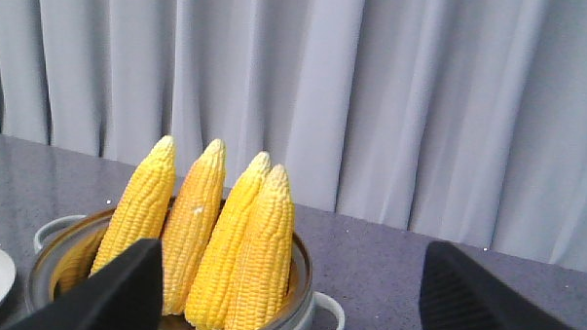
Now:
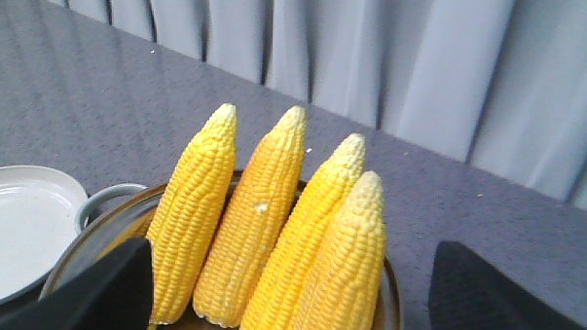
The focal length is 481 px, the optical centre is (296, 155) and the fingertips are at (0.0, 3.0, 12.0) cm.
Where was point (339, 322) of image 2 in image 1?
[268, 263]
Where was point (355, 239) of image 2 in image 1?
[274, 205]
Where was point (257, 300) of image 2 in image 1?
[200, 279]
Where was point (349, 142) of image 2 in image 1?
[259, 157]
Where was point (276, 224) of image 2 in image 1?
[209, 224]
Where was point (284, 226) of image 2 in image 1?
[216, 223]
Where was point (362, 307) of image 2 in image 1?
[283, 251]
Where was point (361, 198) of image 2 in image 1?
[275, 180]
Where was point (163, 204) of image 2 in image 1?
[117, 215]
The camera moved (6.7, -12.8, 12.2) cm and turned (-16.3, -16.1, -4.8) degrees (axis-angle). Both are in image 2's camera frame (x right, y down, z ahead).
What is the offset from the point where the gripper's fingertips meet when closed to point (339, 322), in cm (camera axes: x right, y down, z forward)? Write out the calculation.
In image 1: (268, 263)
Lens distortion: small
With the camera's turn undone = (268, 263) rotated by (16.3, 16.1, 4.8) degrees = (402, 127)
Shift in y = 127 - 322 = -195 px
Pixels from centre = 127 - 155 = -28 px
Depth = (focal length · move down - pixels from centre · move ahead) / shift = (481 · (-12.8) - (-28) · 12.2) / (-195) = (-6156.8 - (-341.6)) / (-195) = -5815.2 / (-195) = 29.8 cm
Right of the camera = (x - centre x) · depth / focal length = (339 - 296) · 29.8 / 481 = 2.7 cm
Down from the camera = (y - centre y) · depth / focal length = (322 - 155) · 29.8 / 481 = 10.3 cm
From the fingertips = (right, down, depth) - fingertips = (2.7, 10.3, 29.8) - (0.0, 3.0, 12.0) = (2.7, 7.3, 17.8) cm
Between the fingers? no
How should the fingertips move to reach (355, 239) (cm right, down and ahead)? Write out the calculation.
In image 1: (274, 205)
Lens distortion: small
With the camera's turn undone = (274, 205) rotated by (16.3, 16.1, 4.8) degrees = (414, 70)
Shift in y = 70 - 239 = -169 px
Pixels from centre = 70 - 155 = -85 px
Depth = (focal length · move down - pixels from centre · move ahead) / shift = (481 · (-12.8) - (-85) · 12.2) / (-169) = (-6156.8 - (-1037)) / (-169) = -5119.8 / (-169) = 30.3 cm
Right of the camera = (x - centre x) · depth / focal length = (355 - 296) · 30.3 / 481 = 3.7 cm
Down from the camera = (y - centre y) · depth / focal length = (239 - 155) · 30.3 / 481 = 5.3 cm
From the fingertips = (right, down, depth) - fingertips = (3.7, 5.3, 30.3) - (0.0, 3.0, 12.0) = (3.7, 2.3, 18.3) cm
Between the fingers? no
